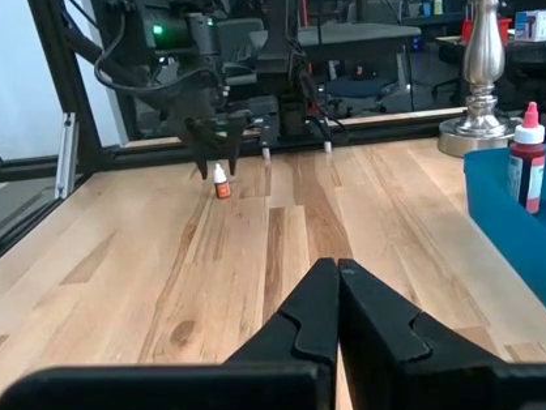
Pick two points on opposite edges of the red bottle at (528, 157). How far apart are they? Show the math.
True size ≈ 3.5 cm
Edge pixels: (509, 156), (545, 159)
Size in pixels = sqrt((545 - 509)^2 + (159 - 156)^2) = 36 px
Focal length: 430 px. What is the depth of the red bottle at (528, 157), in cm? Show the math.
Distance from the camera = focal length * true size / size in pixels = 430 * 3.5 / 36 = 41.8 cm
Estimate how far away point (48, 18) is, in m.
0.638
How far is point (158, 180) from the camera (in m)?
0.687
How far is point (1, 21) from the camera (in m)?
2.725
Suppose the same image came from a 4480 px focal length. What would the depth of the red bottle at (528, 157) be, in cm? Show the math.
Distance from the camera = focal length * true size / size in pixels = 4480 * 3.5 / 36 = 435.6 cm
